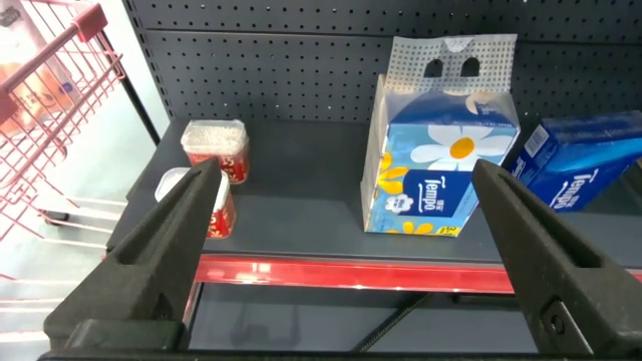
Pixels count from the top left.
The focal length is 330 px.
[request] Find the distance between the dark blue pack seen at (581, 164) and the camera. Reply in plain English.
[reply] Somewhere near 42.3 cm.
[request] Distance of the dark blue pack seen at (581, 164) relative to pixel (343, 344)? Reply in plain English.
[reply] Roughly 60.9 cm in a straight line.
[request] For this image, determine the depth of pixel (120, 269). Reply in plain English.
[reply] It's about 7.5 cm away.
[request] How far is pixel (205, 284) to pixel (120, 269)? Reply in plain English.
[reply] They're about 85.0 cm apart.
